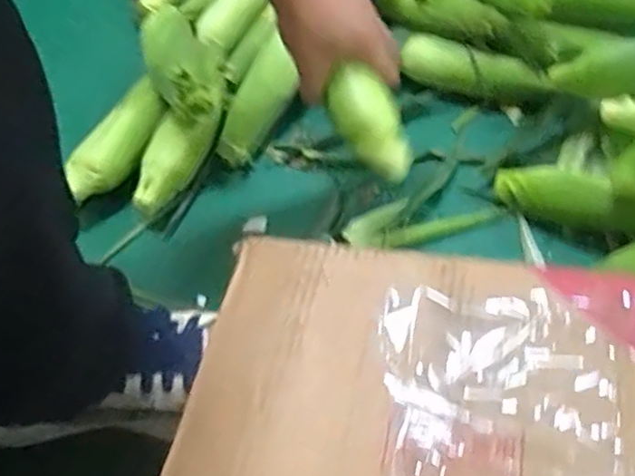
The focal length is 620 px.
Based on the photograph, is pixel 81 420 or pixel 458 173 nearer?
pixel 81 420

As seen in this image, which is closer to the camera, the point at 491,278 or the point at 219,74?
the point at 491,278

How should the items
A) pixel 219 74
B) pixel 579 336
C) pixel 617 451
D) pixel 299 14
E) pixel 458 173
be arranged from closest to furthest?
1. pixel 617 451
2. pixel 579 336
3. pixel 299 14
4. pixel 458 173
5. pixel 219 74

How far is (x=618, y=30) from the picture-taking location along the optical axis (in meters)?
0.635

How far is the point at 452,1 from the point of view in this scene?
71.9 centimetres

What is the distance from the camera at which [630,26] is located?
62.5 centimetres

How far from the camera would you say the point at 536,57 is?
67.3cm

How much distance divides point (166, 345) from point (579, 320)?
13.46 inches

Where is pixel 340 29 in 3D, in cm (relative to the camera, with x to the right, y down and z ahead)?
(2.2, -17.5, 52.3)

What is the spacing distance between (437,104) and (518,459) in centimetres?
50.1

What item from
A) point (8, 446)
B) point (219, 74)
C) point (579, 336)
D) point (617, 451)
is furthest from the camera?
point (219, 74)

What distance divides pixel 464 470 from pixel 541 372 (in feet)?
0.233

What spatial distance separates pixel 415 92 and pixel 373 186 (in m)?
0.155

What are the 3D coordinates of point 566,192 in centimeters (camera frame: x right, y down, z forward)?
(25.2, -4.6, 59.0)

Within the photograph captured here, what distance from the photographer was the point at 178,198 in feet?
2.340

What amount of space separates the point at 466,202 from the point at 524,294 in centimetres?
29.3

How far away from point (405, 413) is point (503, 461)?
0.197ft

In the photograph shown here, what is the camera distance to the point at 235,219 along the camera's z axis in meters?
0.713

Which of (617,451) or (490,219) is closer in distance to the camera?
(617,451)

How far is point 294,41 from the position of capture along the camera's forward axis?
1.751 feet

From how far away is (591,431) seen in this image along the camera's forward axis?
327 millimetres

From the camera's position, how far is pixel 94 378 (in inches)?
20.24

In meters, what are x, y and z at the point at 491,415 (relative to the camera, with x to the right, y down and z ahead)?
(0.099, 0.101, 0.342)
